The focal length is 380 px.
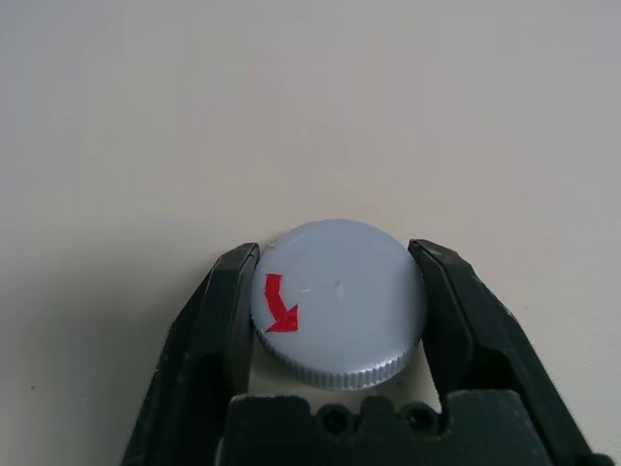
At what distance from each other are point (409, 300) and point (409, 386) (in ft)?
0.092

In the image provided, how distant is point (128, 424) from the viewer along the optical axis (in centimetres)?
11.3

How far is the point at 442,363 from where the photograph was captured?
0.299ft

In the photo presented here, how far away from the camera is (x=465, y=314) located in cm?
8.4

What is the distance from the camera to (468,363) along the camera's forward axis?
7.9cm

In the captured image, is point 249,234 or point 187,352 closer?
point 187,352

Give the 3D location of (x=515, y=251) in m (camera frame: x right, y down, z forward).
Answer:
(0.074, 0.007, 0.135)

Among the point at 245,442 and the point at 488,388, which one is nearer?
the point at 245,442

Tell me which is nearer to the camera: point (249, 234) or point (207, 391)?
point (207, 391)

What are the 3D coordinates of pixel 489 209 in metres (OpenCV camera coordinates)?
(0.069, -0.009, 0.142)

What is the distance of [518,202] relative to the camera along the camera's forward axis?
0.143m

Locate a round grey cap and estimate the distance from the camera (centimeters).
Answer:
(339,301), 10.1 centimeters

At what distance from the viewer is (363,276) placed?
10.5 cm

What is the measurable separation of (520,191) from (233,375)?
0.124 metres

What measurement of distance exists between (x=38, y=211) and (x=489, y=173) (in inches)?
6.89

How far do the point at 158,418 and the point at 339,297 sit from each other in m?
0.052

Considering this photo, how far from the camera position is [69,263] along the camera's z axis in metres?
0.137

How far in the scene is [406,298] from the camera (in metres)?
0.102
